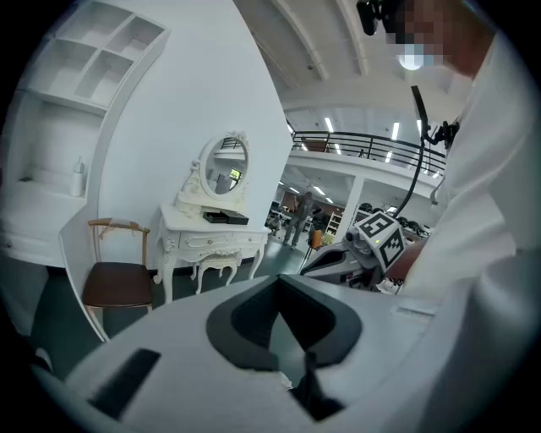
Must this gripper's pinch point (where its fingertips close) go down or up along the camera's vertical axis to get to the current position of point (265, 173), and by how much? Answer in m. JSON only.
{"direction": "up", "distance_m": 0.659}

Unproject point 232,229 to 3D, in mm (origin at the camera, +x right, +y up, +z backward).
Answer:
(-347, -106, -1051)

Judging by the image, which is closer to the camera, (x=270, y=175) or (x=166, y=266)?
(x=166, y=266)

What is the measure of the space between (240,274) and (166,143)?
6.142ft

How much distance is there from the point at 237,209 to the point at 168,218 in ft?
2.862

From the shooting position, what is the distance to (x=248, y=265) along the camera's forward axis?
2162 millimetres

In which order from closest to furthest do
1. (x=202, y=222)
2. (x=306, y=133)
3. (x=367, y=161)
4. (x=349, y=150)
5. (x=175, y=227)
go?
(x=175, y=227) → (x=202, y=222) → (x=367, y=161) → (x=349, y=150) → (x=306, y=133)

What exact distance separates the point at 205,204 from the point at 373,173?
145.10 inches

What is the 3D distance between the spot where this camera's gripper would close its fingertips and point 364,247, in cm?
15.4

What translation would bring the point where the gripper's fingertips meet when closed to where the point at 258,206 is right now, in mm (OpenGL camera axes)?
(-221, 205, -1734)

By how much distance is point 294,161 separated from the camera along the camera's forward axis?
4.062 metres

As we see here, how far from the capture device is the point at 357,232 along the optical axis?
194 mm

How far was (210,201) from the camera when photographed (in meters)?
1.204

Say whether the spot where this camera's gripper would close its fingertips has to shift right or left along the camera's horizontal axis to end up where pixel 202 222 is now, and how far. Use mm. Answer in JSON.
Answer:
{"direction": "left", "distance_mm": 550}

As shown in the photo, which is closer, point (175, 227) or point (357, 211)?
point (175, 227)

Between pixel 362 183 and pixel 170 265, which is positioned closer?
pixel 170 265

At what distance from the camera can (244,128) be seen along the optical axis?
1.210 meters

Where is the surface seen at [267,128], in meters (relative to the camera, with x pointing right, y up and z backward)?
(-0.068, 1.134, -1.447)

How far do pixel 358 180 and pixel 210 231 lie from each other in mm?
3515

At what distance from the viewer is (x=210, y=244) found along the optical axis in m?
0.901

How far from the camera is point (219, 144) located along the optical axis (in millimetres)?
1097

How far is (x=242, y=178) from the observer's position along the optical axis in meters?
1.418

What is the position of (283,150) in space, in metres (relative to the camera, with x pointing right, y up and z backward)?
(0.168, 1.038, -1.860)

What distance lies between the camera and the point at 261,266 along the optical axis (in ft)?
7.487

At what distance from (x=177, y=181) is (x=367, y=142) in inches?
186.66

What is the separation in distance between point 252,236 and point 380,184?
3438 millimetres

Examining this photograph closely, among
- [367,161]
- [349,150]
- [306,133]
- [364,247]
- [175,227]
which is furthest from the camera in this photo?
[306,133]
